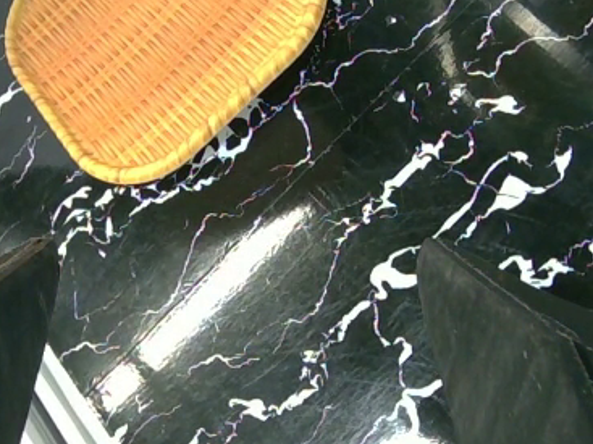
Are the gripper fingertips closer than 0.67 m to the smaller wicker plate at x=165, y=20?
Yes
